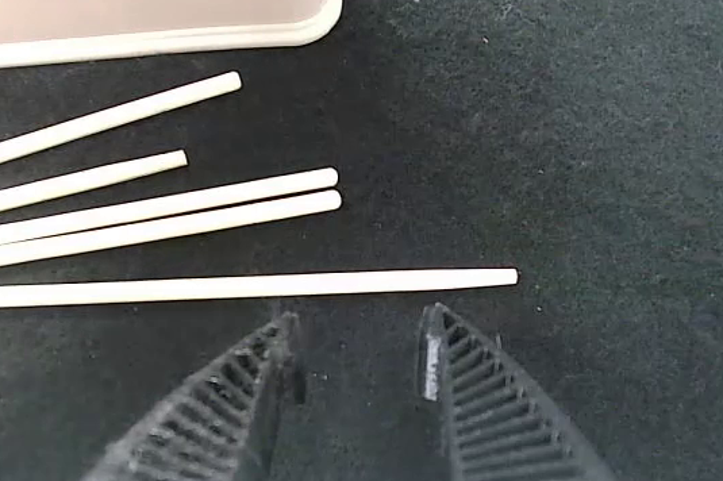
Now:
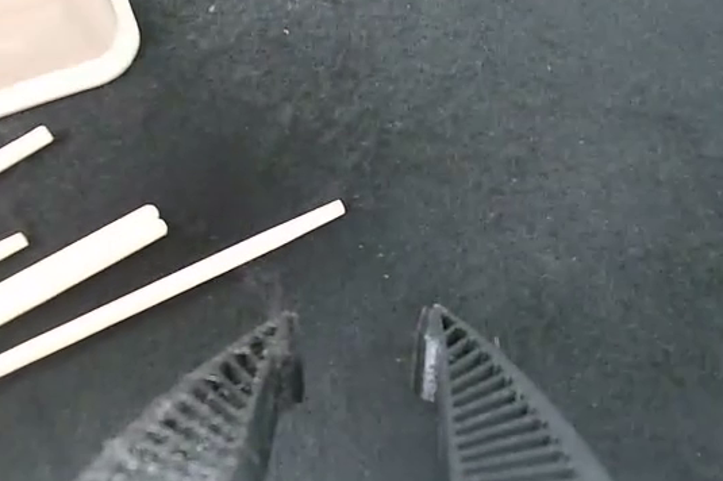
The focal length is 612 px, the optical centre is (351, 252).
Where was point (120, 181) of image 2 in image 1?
[297, 145]
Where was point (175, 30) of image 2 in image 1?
[376, 11]
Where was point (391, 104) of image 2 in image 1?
[576, 140]
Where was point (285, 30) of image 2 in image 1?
[485, 39]
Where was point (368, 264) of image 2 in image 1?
[524, 291]
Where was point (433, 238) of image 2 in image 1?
[593, 284]
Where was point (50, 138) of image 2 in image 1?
[239, 85]
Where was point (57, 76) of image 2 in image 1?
[259, 27]
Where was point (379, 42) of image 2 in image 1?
[575, 75]
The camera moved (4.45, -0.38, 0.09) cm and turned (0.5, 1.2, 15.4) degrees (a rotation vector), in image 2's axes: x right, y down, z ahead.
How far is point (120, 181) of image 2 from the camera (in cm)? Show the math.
Same point in image 1: (297, 145)
Lens distortion: small
With the camera's turn undone = (297, 145) rotated by (-0.5, -1.2, -15.4) degrees = (258, 170)
Parallax in x = 258 - 120 = 138 px
Pixels from centre = 258 - 351 = -93 px
Depth = (focal length * move right - pixels from centre * move ahead) / parallax = (612 * 4.45 - (-93) * 0.09) / 138 = (2723.4 - (-8.37)) / 138 = 2731.77 / 138 = 19.8 cm
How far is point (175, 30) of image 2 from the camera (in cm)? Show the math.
Same point in image 1: (376, 11)
Lens distortion: small
With the camera's turn undone = (376, 11) rotated by (-0.5, -1.2, -15.4) degrees = (299, 21)
Parallax in x = 299 - 175 = 124 px
Pixels from centre = 299 - 351 = -52 px
Depth = (focal length * move right - pixels from centre * move ahead) / parallax = (612 * 4.45 - (-52) * 0.09) / 124 = (2723.4 - (-4.68)) / 124 = 2728.08 / 124 = 22.0 cm
